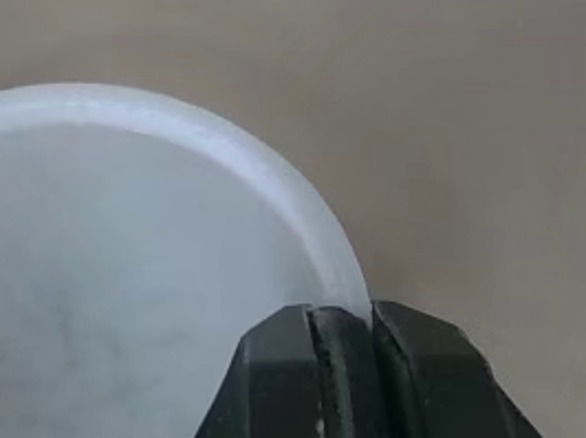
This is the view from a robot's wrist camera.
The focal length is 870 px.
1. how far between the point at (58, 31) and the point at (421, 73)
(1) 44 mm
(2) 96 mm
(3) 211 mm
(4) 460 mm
1
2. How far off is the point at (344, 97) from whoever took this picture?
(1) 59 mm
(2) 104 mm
2
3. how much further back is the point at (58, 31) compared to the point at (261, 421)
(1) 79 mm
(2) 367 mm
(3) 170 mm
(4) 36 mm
4
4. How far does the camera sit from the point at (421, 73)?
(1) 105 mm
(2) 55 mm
1
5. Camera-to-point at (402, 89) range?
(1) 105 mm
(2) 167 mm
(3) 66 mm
1
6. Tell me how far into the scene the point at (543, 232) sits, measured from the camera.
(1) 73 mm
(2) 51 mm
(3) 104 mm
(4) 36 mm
3
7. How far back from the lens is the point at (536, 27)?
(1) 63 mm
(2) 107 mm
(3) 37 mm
2
